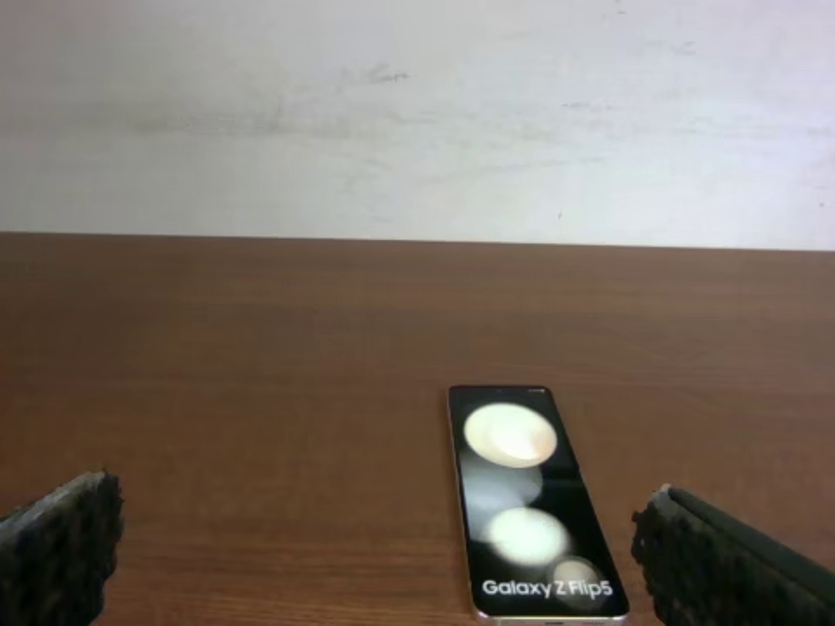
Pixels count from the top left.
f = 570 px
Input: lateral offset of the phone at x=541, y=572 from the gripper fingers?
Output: right 2.8 inches
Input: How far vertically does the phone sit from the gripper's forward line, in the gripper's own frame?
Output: down 6.0 inches
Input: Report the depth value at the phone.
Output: 10.4 inches
